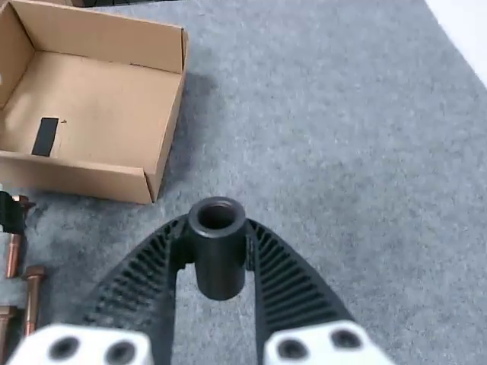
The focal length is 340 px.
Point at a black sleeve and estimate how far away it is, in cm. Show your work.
Location: (218, 252)
Opposite edges: (193, 247), (246, 248)
Apparent size = sqrt((246 - 193)^2 + (248 - 247)^2) = 53 px
Actual size ≈ 1.9 cm
Depth = focal length * actual size / apparent size = 340 * 1.9 / 53 = 12.2 cm
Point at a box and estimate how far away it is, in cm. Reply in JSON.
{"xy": [91, 174], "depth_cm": 29.8}
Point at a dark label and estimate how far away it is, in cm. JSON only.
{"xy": [46, 138], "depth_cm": 36.8}
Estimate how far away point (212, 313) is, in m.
0.314
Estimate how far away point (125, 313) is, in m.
0.086
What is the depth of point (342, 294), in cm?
34.2
